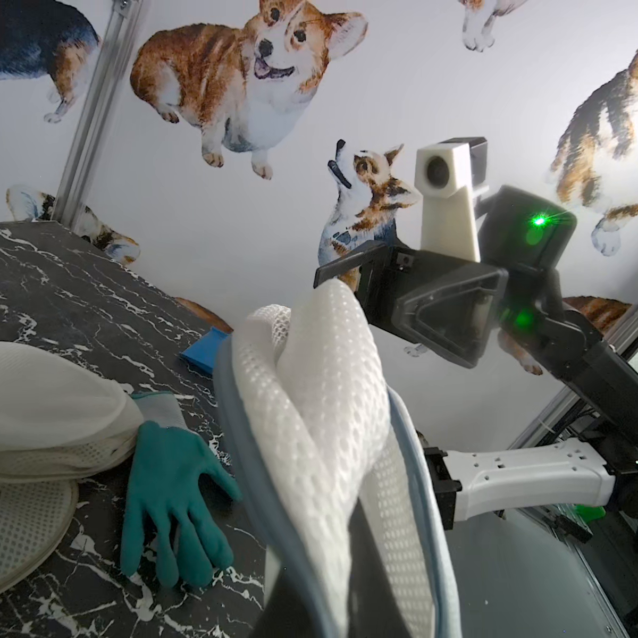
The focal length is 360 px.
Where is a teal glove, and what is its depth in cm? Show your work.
Location: (173, 457)
Endpoints: (171, 586), (192, 432)
Size in the image = sqrt((192 - 171)^2 + (586 - 432)^2) = 155 px
Actual size ≈ 16.5 cm
Distance from the camera = focal length * actual size / size in the image = 360 * 16.5 / 155 = 38.3 cm
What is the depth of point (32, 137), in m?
0.610
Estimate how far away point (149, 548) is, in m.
0.340
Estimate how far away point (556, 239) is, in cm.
34.0
